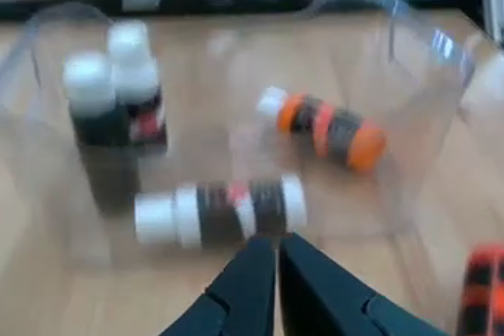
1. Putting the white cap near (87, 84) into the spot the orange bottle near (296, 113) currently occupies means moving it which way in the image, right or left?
right
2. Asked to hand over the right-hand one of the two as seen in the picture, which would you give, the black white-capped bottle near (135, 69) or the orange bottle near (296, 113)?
the orange bottle
